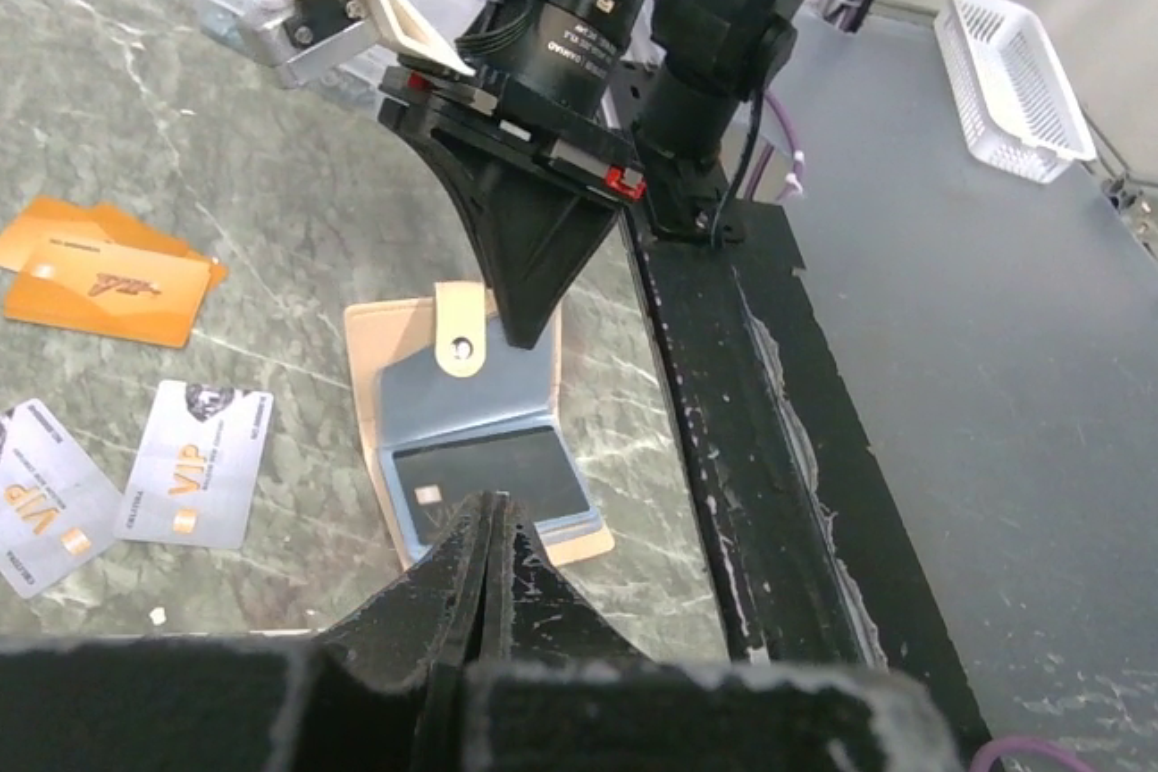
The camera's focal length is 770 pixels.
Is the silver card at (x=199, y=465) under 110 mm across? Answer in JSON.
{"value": true}
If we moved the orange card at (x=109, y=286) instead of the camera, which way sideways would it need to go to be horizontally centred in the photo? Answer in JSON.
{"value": "right"}
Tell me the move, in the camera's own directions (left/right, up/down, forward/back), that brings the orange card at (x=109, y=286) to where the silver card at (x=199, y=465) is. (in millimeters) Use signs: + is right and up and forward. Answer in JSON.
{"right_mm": 64, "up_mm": -90, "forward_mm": -39}
